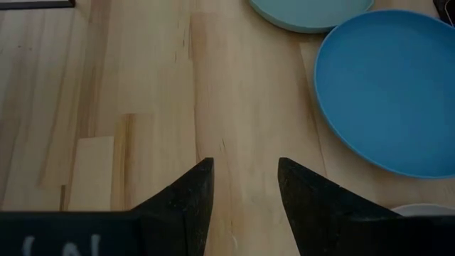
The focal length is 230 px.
**Question:** The blue plate at x=384, y=70 is how far from the camera? Tell me briefly.
**Answer:** That's 27.6cm.

**Question:** The light teal plate at x=303, y=16 is how far from the camera? Tell me briefly.
**Answer:** That's 30.5cm.

**Question:** left or right of the gripper, the light teal plate at x=303, y=16? Tell me briefly.
**Answer:** Right, I think.

**Question:** Is the blue plate at x=384, y=70 found on the right side of the jaws from the camera's view? Yes or no?
**Answer:** yes

**Question:** For the blue plate at x=384, y=70, give the up-or-down offset from the gripper's boresight in the wrist image. Tell me briefly.
**Answer:** Should be 3.0cm up.

